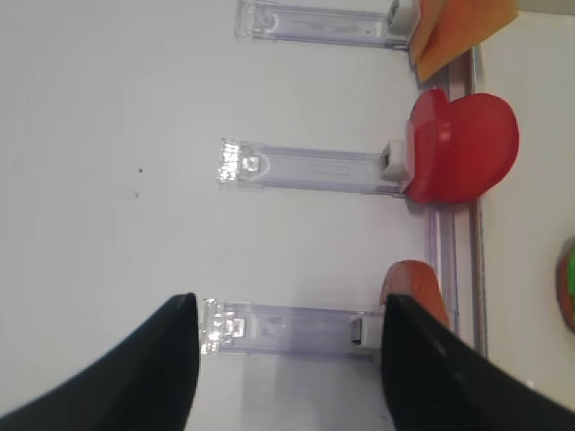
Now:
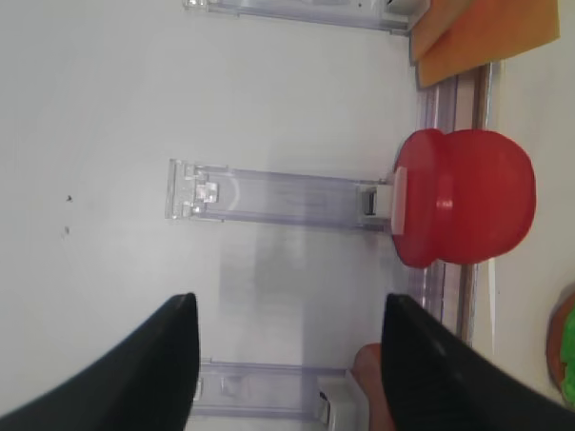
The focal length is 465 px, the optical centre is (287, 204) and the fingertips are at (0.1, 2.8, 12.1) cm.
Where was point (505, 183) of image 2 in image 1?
[493, 126]
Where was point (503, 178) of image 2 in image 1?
[491, 122]
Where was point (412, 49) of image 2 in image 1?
[411, 58]
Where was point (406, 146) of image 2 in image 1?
[414, 108]
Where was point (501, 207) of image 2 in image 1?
[491, 144]
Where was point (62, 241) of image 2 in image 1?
[134, 202]
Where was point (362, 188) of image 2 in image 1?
[378, 157]
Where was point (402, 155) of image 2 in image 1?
[411, 117]
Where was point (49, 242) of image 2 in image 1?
[121, 204]
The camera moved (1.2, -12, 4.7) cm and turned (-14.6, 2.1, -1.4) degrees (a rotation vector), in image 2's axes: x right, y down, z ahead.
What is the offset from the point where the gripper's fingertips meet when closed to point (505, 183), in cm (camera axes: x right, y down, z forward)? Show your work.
Match in image 1: (493, 126)
Lens distortion: small
With the camera's turn undone = (493, 126) rotated by (14.6, -2.1, 1.4) degrees = (491, 4)
Parallax in y = 4 - 183 = -179 px
Pixels from centre = 4 - 204 = -200 px
Depth = (focal length * move down - pixels from centre * move ahead) / parallax = (465 * (-12) - (-200) * 4.7) / (-179) = (-5580 - (-940)) / (-179) = -4640 / (-179) = 25.9 cm
Right of the camera: about 12.0 cm
Down from the camera: about -1.1 cm
Offset = (right, down, depth) - fingertips = (12.0, -1.1, 25.9) - (0.1, 2.8, 12.1) = (11.9, -3.9, 13.8) cm
Would closing now pinch that exact spot? no
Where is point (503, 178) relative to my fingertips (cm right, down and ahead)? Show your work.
Match in image 1: (491, 122)
Lens distortion: small
With the camera's turn undone = (491, 122) rotated by (14.6, -2.1, 1.4) degrees = (490, -1)
Parallax in y = -1 - 178 = -179 px
Pixels from centre = -1 - 204 = -205 px
Depth = (focal length * move down - pixels from centre * move ahead) / parallax = (465 * (-12) - (-205) * 4.7) / (-179) = (-5580 - (-963.5)) / (-179) = -4616.5 / (-179) = 25.8 cm
Right of the camera: about 11.8 cm
Down from the camera: about -1.4 cm
Offset = (right, down, depth) - fingertips = (11.8, -1.4, 25.8) - (0.1, 2.8, 12.1) = (11.7, -4.2, 13.7) cm
Would closing now pinch that exact spot? no
